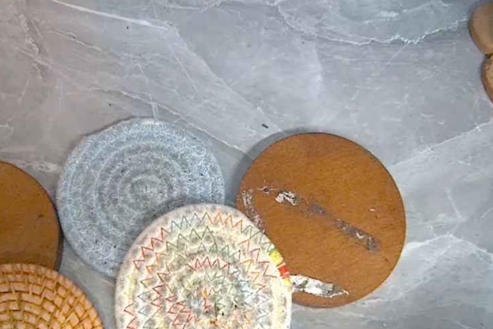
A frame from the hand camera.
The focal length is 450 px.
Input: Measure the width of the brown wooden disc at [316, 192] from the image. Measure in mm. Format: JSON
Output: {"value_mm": 89}
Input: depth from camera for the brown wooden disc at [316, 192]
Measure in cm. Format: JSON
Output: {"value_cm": 29.6}
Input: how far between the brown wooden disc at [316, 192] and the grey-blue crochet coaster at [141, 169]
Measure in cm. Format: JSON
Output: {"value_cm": 11.7}
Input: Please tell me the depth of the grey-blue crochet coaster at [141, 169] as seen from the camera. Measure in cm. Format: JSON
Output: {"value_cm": 30.2}
